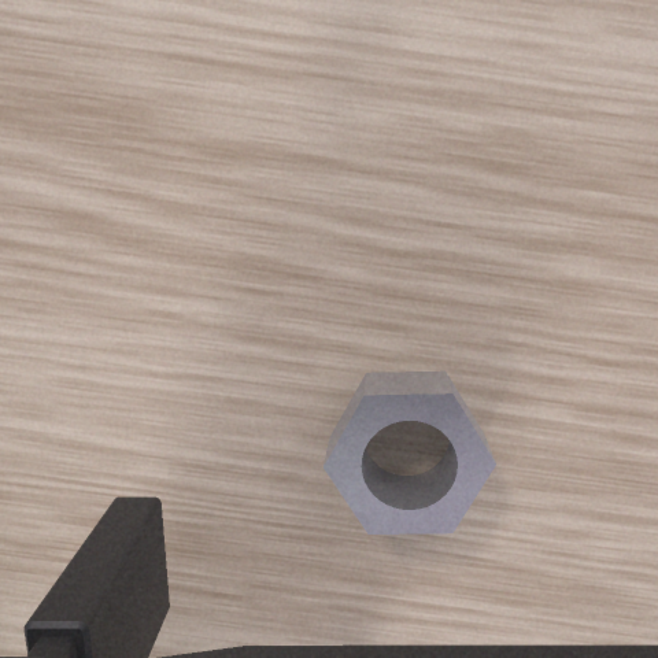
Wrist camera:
Operator: Determine whether pixel (3, 292) is positioned to the right of the gripper in the frame.
Robot: no
Operator: How far forward along the approach axis does the nut sit relative to the gripper's fingertips, in centimetres? Roughly is fine. Answer in a sentence.
Robot: The along-axis distance from the fingertips to the nut works out to 5cm.
Operator: by how far is pixel (3, 292) above or below the gripper axis in the wrist cam image
Answer in centimetres. Roughly is fine. Answer in a sentence.
Robot: In tool coordinates, the vertical delta from the gripper's pointing axis to pixel (3, 292) is 3cm up.
Operator: Gripper aimed at the nut, within 3cm?
Robot: yes
